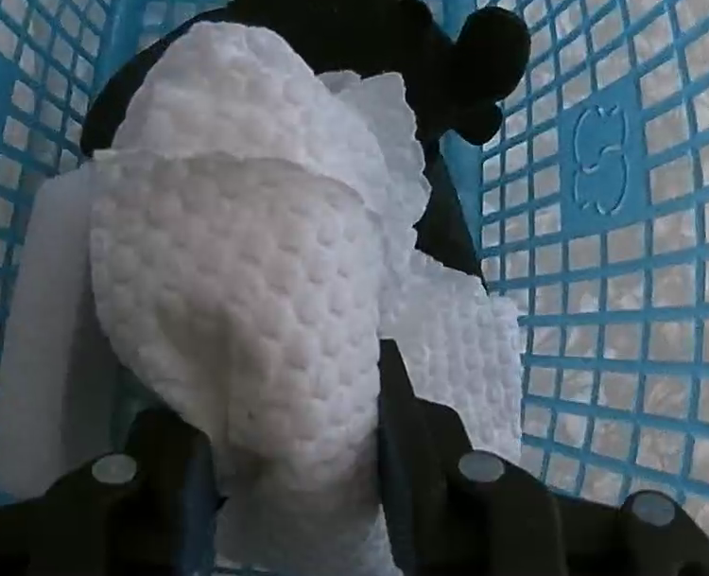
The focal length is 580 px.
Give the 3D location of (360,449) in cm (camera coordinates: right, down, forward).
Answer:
(0.1, 2.5, 8.8)

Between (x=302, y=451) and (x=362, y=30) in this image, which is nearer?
(x=302, y=451)

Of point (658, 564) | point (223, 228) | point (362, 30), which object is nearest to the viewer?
point (658, 564)

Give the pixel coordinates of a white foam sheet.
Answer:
[46,323]

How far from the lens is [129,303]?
0.269 ft

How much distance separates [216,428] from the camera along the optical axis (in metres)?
0.08

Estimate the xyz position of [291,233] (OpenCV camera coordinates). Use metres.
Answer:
(-0.009, -0.008, 0.080)

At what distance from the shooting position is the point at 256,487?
0.287ft

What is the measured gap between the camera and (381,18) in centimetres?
14.9

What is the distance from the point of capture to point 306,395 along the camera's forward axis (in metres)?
0.08

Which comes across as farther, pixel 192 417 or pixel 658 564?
pixel 192 417

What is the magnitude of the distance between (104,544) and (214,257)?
4.2 cm

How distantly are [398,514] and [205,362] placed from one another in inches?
1.39

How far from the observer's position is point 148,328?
0.08 metres

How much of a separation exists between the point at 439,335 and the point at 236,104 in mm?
69

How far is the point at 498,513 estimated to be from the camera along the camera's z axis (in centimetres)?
6.7

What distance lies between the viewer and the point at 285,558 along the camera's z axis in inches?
3.77

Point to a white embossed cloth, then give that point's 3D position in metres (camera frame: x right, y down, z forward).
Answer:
[245, 286], at (-0.015, 0.000, 0.079)

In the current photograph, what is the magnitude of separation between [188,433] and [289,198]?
0.04 meters
